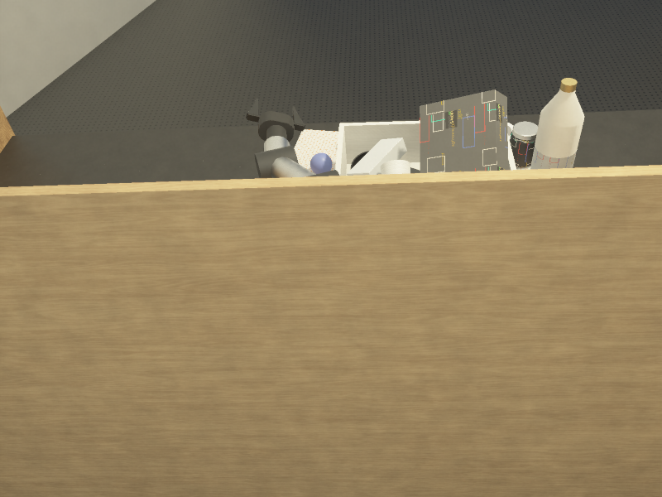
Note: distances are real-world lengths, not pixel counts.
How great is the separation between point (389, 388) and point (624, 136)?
3.215 ft

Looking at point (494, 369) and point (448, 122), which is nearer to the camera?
point (494, 369)

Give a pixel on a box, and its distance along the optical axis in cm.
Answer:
(379, 156), 143.4 cm

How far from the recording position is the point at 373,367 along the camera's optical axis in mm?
1123

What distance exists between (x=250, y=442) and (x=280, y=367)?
28.8cm

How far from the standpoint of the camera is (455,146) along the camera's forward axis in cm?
132.9

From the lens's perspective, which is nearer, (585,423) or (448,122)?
(585,423)

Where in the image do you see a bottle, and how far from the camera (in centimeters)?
(558,129), 130.1 centimeters

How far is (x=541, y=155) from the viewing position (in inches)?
53.73

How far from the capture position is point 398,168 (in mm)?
1361

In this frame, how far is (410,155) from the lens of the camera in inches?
63.36

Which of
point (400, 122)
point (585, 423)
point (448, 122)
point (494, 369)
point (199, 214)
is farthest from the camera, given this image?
point (400, 122)

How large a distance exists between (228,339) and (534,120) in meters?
1.096

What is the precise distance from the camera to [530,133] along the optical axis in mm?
1516

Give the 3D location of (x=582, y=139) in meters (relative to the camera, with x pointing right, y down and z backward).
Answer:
(0.655, -0.284, -1.648)

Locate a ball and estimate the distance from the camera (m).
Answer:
(321,163), 1.579 m

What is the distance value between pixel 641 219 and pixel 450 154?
20.93 inches

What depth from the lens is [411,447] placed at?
4.320ft

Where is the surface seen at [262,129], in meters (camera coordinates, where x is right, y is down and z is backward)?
(-0.150, -0.260, -1.386)

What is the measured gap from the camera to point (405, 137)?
1.574 meters

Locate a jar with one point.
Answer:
(523,142)
